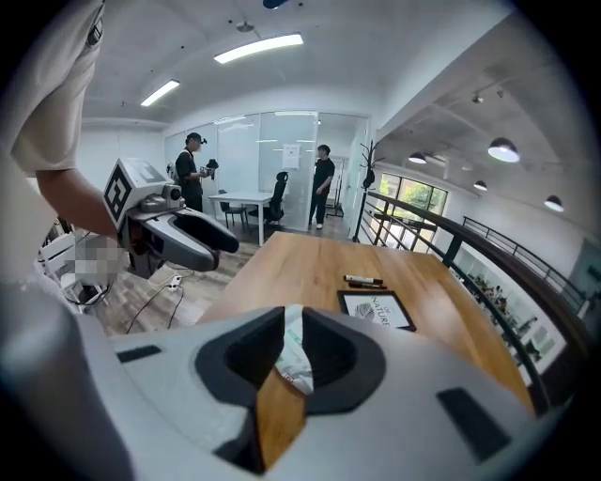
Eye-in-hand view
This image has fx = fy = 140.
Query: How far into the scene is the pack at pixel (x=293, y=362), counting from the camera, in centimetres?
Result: Roughly 19.9 cm.
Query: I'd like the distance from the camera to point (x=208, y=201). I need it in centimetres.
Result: About 325.3 cm from the camera.
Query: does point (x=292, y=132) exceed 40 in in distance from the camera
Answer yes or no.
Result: yes
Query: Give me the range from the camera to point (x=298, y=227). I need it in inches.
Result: Roughly 118.1 in.
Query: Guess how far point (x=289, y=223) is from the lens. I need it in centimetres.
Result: I'd say 300.8 cm.
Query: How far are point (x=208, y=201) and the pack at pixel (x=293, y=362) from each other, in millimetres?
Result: The distance is about 3931 mm.
